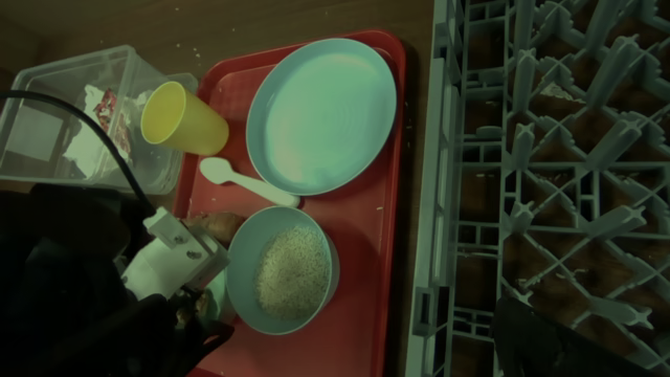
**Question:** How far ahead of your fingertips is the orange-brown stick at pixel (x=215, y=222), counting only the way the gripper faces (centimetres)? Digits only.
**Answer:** 25.8

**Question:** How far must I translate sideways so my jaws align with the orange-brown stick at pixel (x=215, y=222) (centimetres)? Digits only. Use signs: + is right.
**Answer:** -13.2

